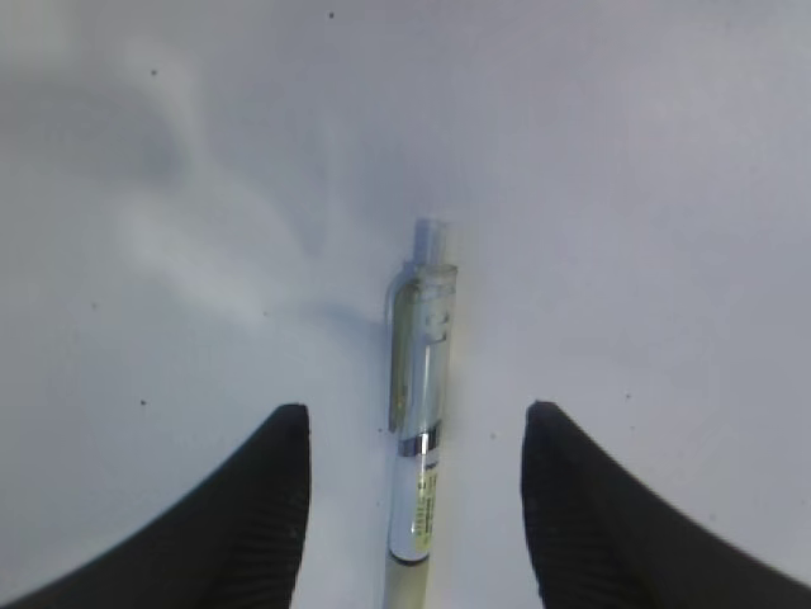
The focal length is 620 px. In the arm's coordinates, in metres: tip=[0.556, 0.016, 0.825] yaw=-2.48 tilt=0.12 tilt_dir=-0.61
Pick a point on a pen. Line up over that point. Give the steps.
Pen: at (418, 367)
Going straight down, the gripper lands at: (421, 365)
Error right in the picture ~ -0.001 m
Error up in the picture ~ -0.001 m
Picture right, in the arm's axes = (cos(yaw), sin(yaw)) = (cos(-2.48), sin(-2.48)) = (-0.789, -0.614)
Picture up, in the arm's axes = (-sin(yaw), cos(yaw)) = (0.614, -0.789)
Move = error right * picture right + error up * picture up = -0.001 * (-0.789, -0.614) + (-0.001) * (0.614, -0.789) = (0.000, 0.001) m
Goal = tip + move = (0.556, 0.016) + (0.000, 0.001) = (0.556, 0.017) m
Distance to move = sqrt(0.000**2 + 0.001**2) = 0.001 m
Lined up before moving (within 0.02 m)? 0.001 < 0.02, so yes
